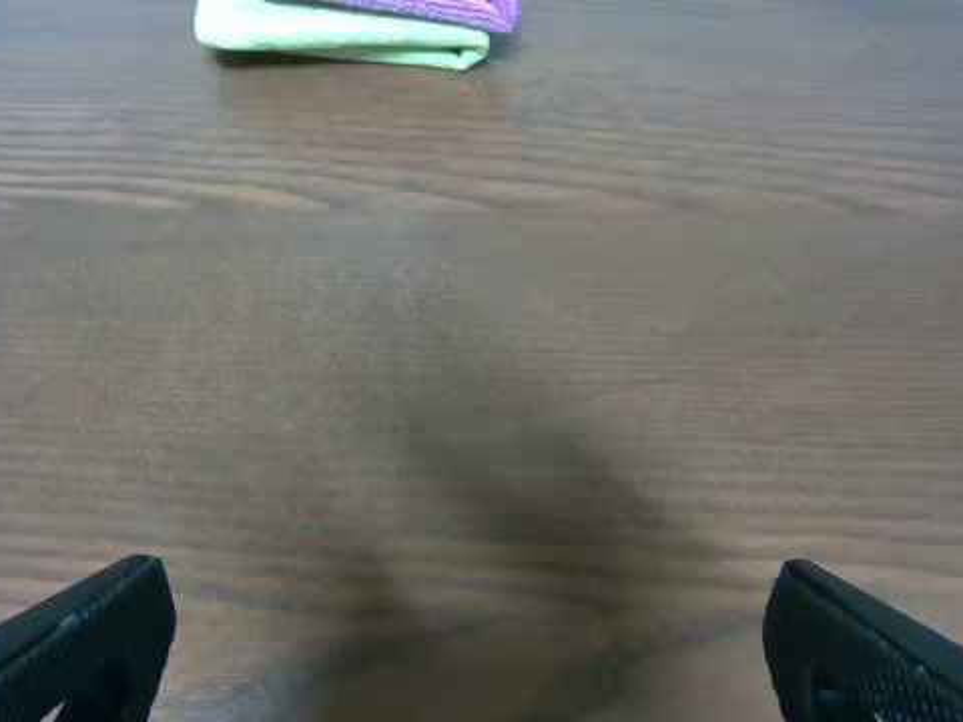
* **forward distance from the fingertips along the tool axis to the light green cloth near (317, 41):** 31.9 cm
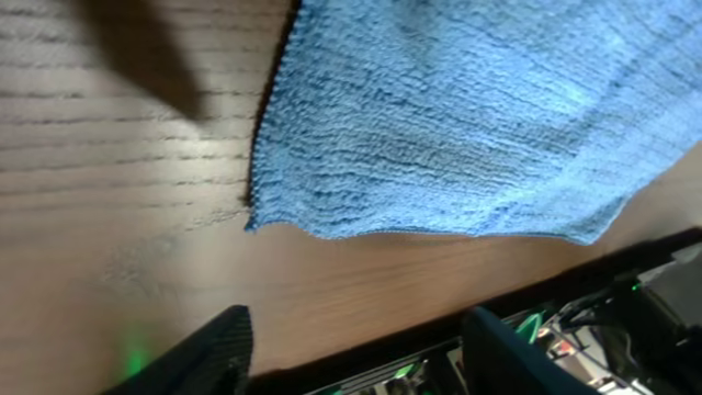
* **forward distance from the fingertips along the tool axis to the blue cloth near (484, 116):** 7.5 cm
